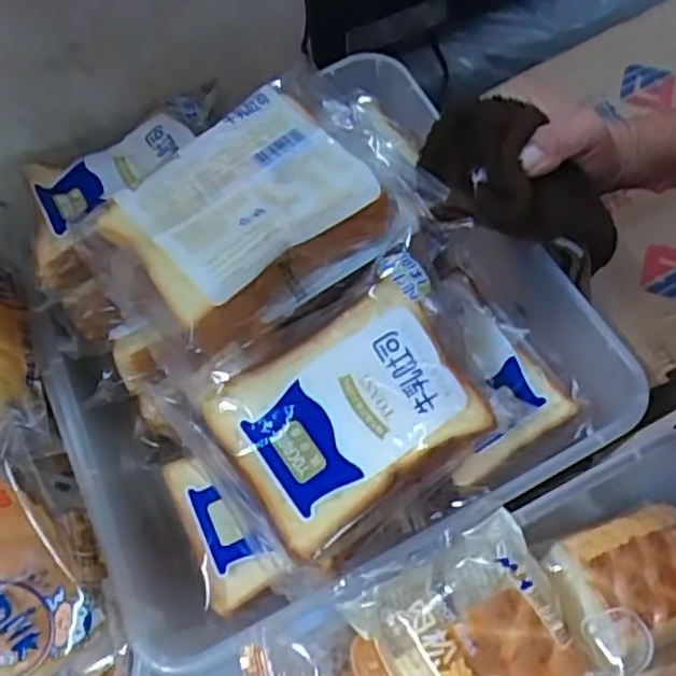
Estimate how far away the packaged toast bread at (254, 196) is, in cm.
31.8
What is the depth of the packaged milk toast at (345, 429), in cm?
31.7
